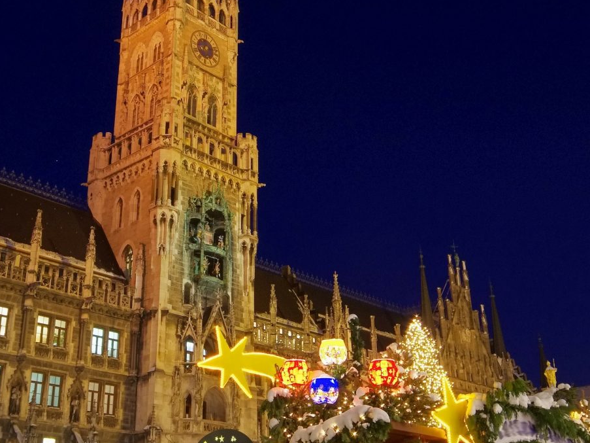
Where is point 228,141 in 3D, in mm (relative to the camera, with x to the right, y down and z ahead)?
(-4889, -5837, 57606)

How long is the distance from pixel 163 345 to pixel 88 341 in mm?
4502

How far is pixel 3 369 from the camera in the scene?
137 feet

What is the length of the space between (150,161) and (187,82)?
7.11m

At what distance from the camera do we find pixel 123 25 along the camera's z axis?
6183 centimetres

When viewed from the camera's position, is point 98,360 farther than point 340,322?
No

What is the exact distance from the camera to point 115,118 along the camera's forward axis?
58985 mm

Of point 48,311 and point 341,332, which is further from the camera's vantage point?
point 341,332

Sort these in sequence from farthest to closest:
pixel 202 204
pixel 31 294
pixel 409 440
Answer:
pixel 202 204 → pixel 31 294 → pixel 409 440

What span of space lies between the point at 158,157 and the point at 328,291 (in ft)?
84.8

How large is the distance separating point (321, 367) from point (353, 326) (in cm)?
4244

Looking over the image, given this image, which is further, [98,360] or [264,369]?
[98,360]

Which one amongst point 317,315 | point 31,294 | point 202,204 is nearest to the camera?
point 31,294

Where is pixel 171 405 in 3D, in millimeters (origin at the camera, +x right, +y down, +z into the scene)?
(-7254, 10635, 47057)

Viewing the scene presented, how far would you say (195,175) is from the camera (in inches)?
2124

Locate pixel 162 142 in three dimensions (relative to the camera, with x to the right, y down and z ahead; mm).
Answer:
(-8828, -5269, 52276)

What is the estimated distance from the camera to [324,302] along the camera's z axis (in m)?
69.4

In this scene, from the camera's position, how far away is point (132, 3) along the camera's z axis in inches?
2448

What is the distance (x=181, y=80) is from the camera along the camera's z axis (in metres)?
55.6

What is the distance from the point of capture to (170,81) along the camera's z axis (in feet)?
180

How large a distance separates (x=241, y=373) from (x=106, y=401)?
90.4 ft

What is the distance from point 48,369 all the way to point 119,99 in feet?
77.3

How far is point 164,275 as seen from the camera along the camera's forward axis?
163 ft
